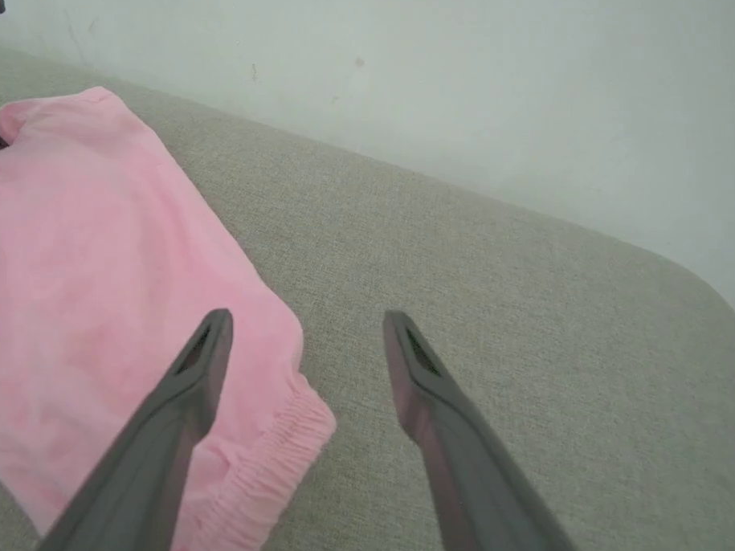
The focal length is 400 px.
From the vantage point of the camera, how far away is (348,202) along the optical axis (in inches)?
12.47

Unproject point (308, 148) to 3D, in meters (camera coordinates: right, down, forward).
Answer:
(-0.054, -0.118, 0.362)

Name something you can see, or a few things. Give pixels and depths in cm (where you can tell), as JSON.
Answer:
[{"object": "pale wall", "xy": [438, 87], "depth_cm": 45.7}, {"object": "garment", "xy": [38, 264], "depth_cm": 17.0}, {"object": "waistband", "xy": [278, 456]}]

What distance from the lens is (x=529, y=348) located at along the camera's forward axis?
267 mm

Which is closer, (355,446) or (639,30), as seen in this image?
(355,446)

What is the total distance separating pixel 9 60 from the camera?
335mm

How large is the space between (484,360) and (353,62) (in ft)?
1.21

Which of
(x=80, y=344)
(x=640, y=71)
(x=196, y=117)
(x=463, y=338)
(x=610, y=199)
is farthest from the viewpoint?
(x=610, y=199)

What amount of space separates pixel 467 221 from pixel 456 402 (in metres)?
0.29

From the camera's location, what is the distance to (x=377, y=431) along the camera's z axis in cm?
20.0

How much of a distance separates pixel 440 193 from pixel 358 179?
0.08 meters

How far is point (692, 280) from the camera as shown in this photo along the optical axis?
1.332ft

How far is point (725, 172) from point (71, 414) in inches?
24.36

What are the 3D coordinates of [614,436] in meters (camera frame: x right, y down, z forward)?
(0.138, 0.091, 0.243)

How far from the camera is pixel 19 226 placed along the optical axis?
17.5 centimetres

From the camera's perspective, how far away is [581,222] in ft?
1.77

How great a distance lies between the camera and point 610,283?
34.8cm

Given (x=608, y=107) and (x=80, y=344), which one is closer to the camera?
(x=80, y=344)
